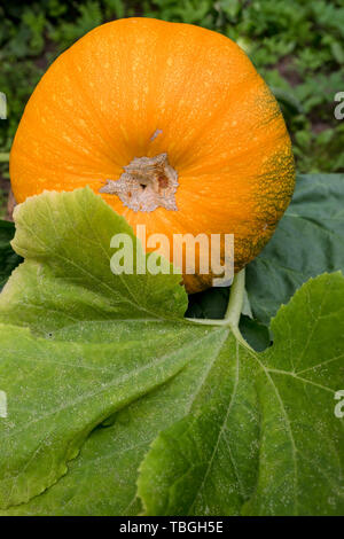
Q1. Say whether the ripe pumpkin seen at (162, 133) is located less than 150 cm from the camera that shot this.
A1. Yes

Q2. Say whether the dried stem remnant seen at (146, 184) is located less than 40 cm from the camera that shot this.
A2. No

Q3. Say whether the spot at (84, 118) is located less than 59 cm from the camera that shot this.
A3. No

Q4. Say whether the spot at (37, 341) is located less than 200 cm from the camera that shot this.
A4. Yes

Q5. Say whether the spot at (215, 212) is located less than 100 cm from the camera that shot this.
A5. Yes

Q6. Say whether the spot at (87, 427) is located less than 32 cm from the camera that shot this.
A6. No

